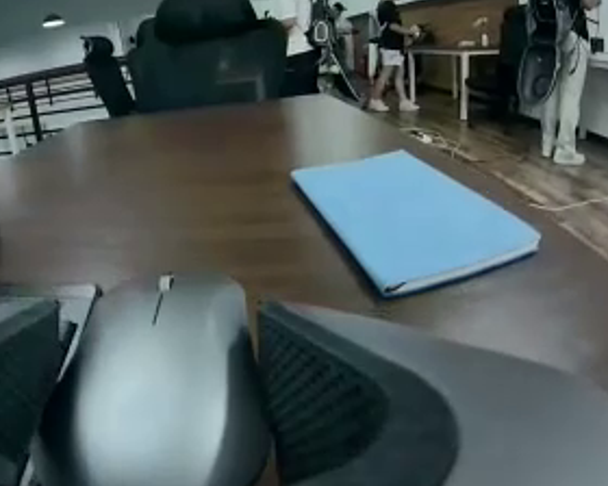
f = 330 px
Q: Which is the more distant of the point at [81, 202] and the point at [87, 181]?
A: point at [87, 181]
Q: How far into the scene is the point at [355, 1], counting from the camera in cm? Number only.
A: 561.0
Q: Is it the point at [96, 187] or the point at [350, 215] that's closer to the camera?
A: point at [350, 215]
